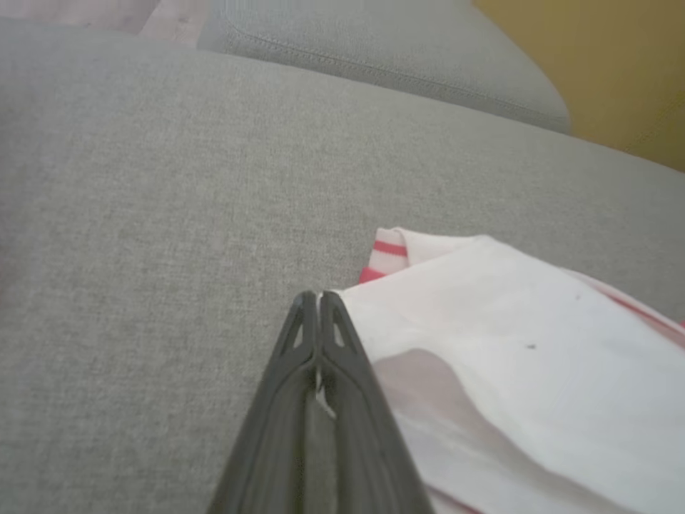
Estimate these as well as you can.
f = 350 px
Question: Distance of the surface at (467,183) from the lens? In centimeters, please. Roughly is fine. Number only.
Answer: 21

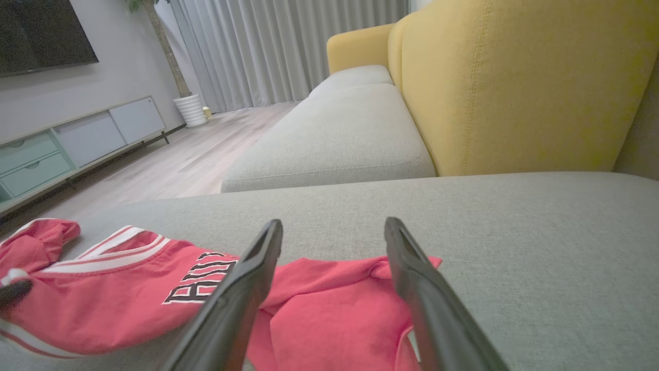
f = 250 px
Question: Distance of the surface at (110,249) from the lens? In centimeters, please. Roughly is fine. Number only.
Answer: 27

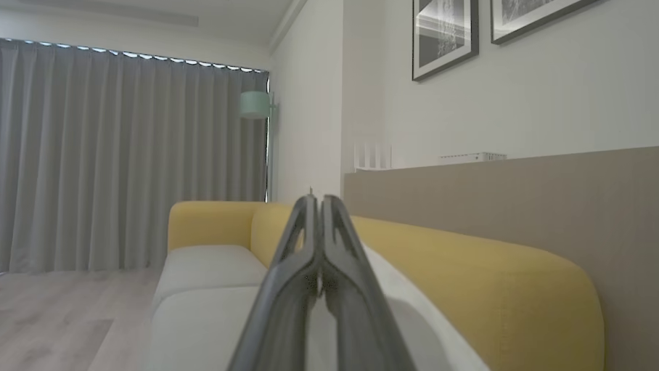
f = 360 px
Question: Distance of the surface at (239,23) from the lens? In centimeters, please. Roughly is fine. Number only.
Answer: 344

